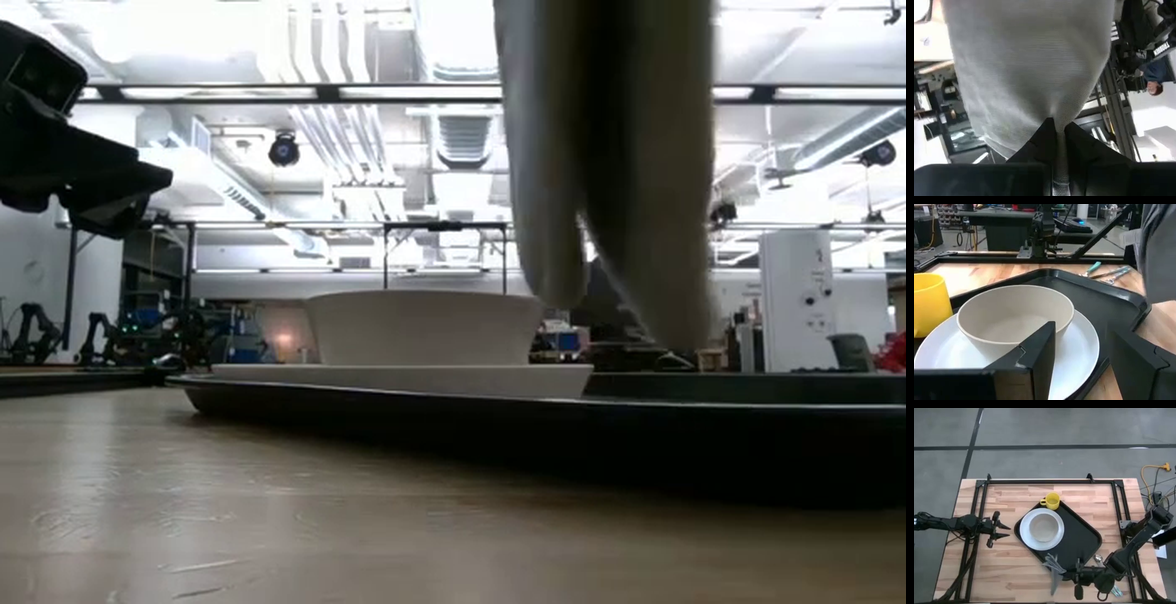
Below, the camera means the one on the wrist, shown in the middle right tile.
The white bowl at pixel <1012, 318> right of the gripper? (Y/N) N
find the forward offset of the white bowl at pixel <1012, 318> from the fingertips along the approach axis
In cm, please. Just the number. 22.3
